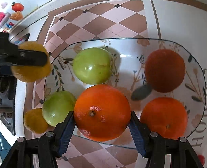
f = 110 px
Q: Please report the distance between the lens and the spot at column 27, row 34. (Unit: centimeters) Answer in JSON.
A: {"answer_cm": 30.9}
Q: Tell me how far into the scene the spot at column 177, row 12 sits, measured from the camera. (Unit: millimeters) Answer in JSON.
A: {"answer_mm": 150}
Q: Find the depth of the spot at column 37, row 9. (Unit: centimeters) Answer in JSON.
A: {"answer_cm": 26.0}
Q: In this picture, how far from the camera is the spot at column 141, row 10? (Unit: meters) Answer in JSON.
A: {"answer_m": 0.178}
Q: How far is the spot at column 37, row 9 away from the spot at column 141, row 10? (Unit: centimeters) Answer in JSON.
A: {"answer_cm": 35.6}
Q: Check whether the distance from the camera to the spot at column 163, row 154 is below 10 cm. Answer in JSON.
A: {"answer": true}
